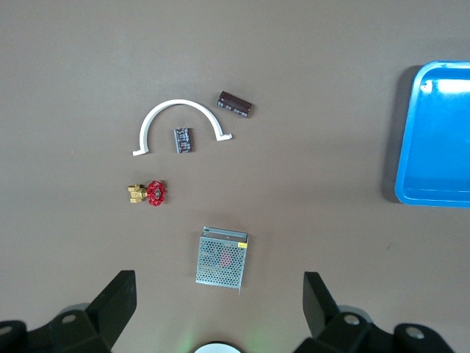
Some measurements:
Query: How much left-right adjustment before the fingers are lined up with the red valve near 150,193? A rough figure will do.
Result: 16 cm left
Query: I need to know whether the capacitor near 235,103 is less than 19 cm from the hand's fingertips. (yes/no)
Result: no
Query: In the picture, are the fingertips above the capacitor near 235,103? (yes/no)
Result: no
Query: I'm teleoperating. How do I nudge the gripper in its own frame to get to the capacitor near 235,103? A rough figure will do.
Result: 1 cm right, 17 cm up, 39 cm forward
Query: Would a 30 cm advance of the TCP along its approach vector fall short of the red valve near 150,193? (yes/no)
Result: yes
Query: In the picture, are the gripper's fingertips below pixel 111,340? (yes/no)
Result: no
